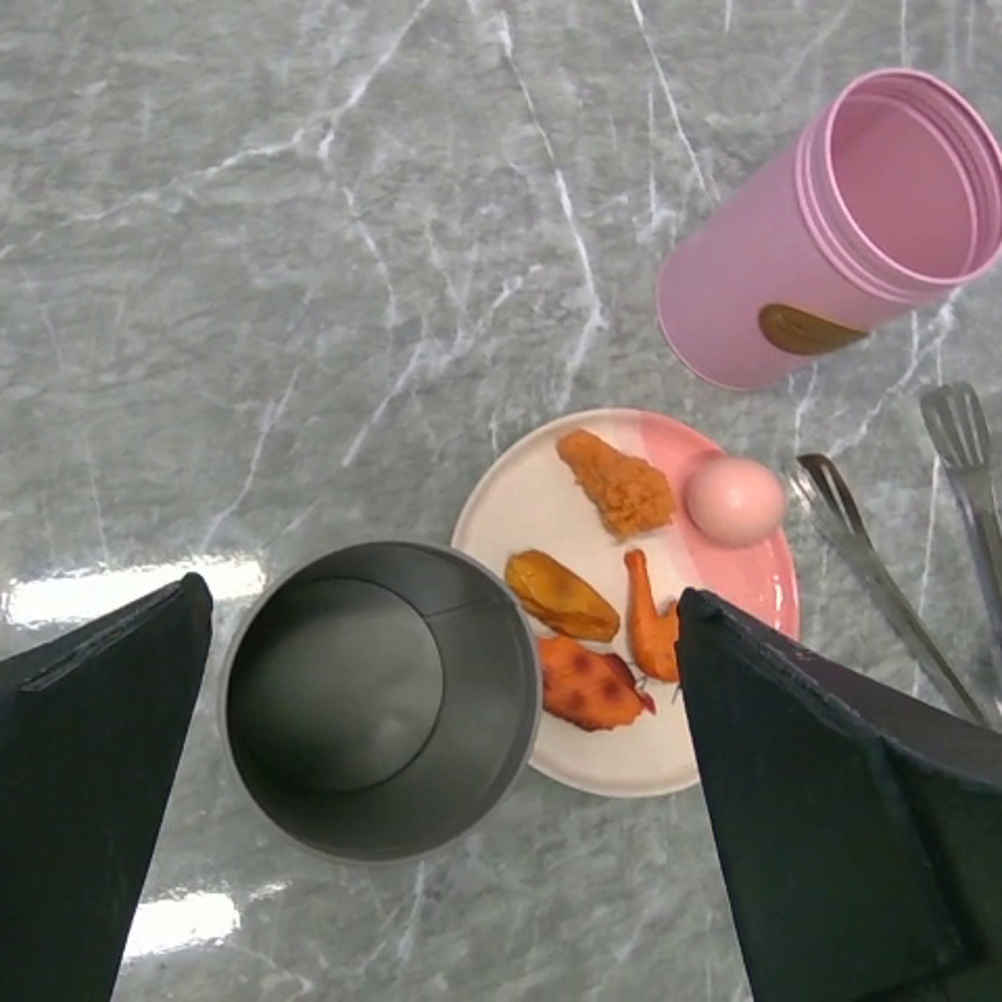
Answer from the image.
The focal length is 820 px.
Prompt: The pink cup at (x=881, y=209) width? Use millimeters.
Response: My estimate is 96 millimeters.

